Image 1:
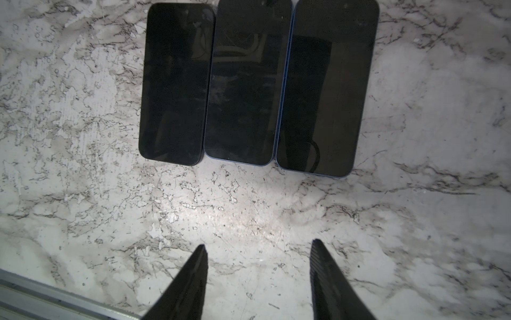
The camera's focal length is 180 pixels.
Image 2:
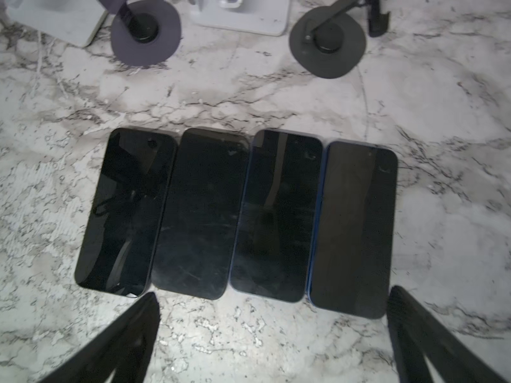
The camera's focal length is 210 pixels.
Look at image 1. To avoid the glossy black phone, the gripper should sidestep left.
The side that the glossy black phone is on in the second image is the left.
